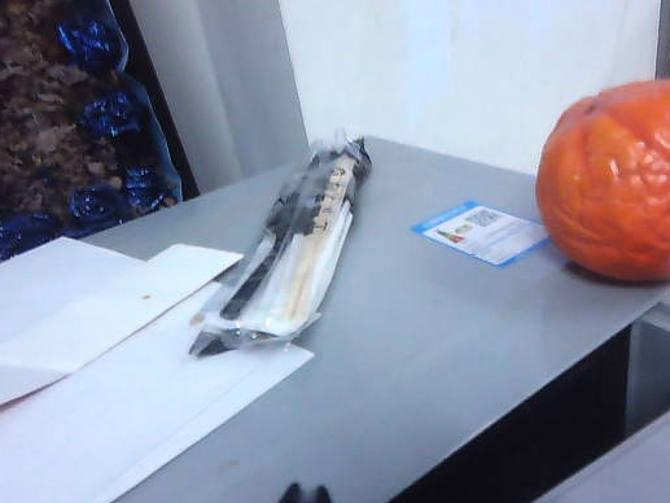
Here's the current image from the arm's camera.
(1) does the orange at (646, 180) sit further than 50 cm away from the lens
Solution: Nope
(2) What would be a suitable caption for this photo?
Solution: A plastic-wrapped utensil packet, some white papers, a small card and an orange fruit sit on a grey surface.
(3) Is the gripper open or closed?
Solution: Can't be sure; only dark tips show
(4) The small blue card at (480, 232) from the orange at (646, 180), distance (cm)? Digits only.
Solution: 10.4
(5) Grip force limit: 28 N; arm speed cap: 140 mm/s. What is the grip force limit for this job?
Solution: The grip force limit is 28 N.
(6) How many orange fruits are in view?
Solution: Just one
